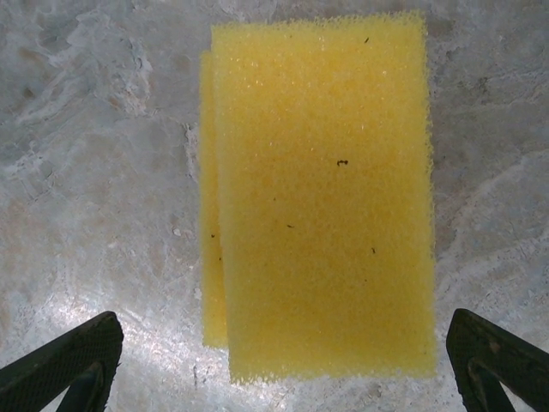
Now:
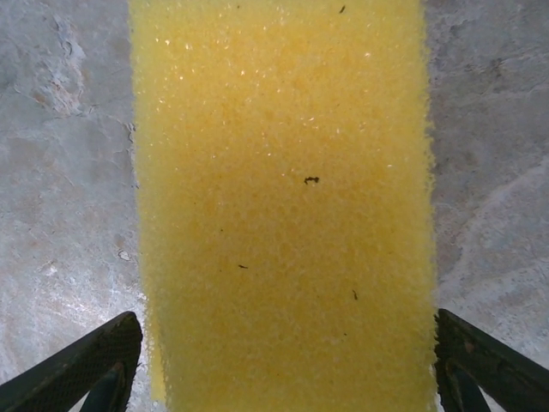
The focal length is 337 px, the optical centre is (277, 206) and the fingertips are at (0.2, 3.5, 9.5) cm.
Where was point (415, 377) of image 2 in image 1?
[420, 313]
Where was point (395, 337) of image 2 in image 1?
[404, 282]
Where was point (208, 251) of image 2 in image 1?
[264, 214]
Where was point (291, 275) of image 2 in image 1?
[326, 233]
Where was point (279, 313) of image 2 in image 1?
[316, 262]
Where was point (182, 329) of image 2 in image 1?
[242, 273]
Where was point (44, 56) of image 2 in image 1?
[119, 69]
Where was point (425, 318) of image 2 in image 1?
[426, 268]
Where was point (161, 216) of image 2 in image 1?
[229, 187]
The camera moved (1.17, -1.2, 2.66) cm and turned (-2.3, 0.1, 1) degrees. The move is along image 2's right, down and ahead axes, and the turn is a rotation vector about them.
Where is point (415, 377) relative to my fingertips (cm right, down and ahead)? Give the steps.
In image 1: (420, 313)
Lens distortion: small
Without the rotation = (420, 313) rotated by (2.3, -0.1, -1) degrees = (419, 296)
Disparity in y = 296 − 377 = -81 px
Pixels from centre = 296 − 206 = 90 px
Depth = (focal length × move down − pixels from centre × move ahead) ÷ disparity = (337 × (-1.2) − 90 × 2.66) ÷ (-81) = (-404.4 − 239.4) ÷ (-81) = -643.8 ÷ (-81) = 7.9 cm
Right of the camera = (x − centre x) × depth ÷ focal length = (415 − 277) × 7.9 ÷ 337 = 3.2 cm
Down from the camera = (y − centre y) × depth ÷ focal length = (377 − 206) × 7.9 ÷ 337 = 4.0 cm
From the fingertips = (right, down, depth) − fingertips = (3.2, 4.0, 7.9) − (0.2, 3.5, 9.5) = (3.0, 0.5, -1.6) cm
Would closing now pinch that exact spot? maybe
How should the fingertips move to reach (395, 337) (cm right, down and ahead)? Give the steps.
In image 1: (404, 282)
Lens distortion: small
Without the rotation = (404, 282) rotated by (2.3, -0.1, -1) degrees = (403, 266)
Disparity in y = 266 − 337 = -71 px
Pixels from centre = 266 − 206 = 60 px
Depth = (focal length × move down − pixels from centre × move ahead) ÷ disparity = (337 × (-1.2) − 60 × 2.66) ÷ (-71) = (-404.4 − 159.6) ÷ (-71) = -564 ÷ (-71) = 7.9 cm
Right of the camera = (x − centre x) × depth ÷ focal length = (395 − 277) × 7.9 ÷ 337 = 2.8 cm
Down from the camera = (y − centre y) × depth ÷ focal length = (337 − 206) × 7.9 ÷ 337 = 3.1 cm
From the fingertips = (right, down, depth) − fingertips = (2.8, 3.1, 7.9) − (0.2, 3.5, 9.5) = (2.6, -0.4, -1.6) cm
Would closing now pinch that exact spot? maybe
